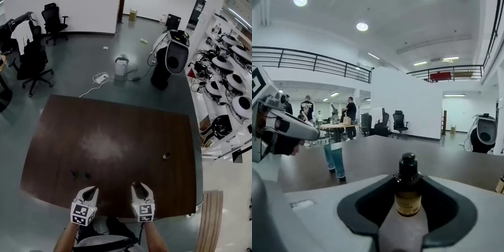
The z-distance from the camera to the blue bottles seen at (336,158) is 0.29 m.
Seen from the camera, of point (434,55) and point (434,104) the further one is point (434,55).
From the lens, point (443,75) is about 3.88 m away.
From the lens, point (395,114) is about 3.88 m away.
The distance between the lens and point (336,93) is 5.76 m.
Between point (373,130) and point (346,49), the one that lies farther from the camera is point (346,49).
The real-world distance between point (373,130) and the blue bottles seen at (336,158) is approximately 2.16 m.
